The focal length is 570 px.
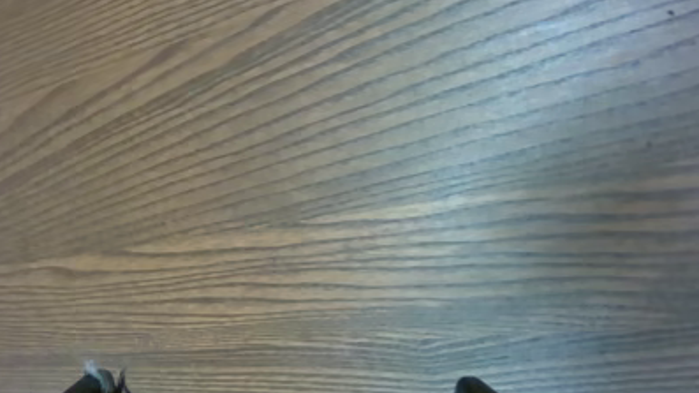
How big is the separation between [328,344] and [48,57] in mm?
274

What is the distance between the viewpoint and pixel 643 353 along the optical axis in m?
0.274

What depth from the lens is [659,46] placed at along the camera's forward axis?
0.838 ft

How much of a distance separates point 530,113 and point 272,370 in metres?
0.209

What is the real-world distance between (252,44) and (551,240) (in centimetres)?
19.0

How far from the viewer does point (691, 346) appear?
0.875 ft

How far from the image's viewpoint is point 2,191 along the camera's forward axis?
1.361ft

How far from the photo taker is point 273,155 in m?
0.328

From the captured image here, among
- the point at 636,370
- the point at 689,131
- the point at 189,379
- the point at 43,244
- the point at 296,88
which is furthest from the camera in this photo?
the point at 43,244

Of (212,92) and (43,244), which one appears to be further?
(43,244)

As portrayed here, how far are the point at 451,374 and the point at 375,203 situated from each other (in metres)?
0.098

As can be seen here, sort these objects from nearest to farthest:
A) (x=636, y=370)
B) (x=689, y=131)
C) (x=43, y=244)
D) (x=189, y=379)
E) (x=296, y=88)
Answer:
(x=689, y=131) < (x=636, y=370) < (x=296, y=88) < (x=189, y=379) < (x=43, y=244)

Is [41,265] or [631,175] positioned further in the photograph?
[41,265]

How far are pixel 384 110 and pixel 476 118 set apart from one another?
0.153ft

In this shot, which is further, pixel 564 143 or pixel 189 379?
pixel 189 379

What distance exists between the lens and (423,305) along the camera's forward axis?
0.308 metres

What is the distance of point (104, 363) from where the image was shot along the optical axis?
0.398 metres

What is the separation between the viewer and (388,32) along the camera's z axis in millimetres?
295

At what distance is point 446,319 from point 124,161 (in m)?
0.228

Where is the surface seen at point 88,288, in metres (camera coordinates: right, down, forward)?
(-0.187, 0.066, 0.394)

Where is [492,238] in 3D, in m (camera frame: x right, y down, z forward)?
(0.070, 0.021, 0.291)

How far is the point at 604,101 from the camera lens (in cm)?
26.6

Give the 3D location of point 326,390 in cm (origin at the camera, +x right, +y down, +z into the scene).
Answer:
(-1.4, 11.4, 33.6)
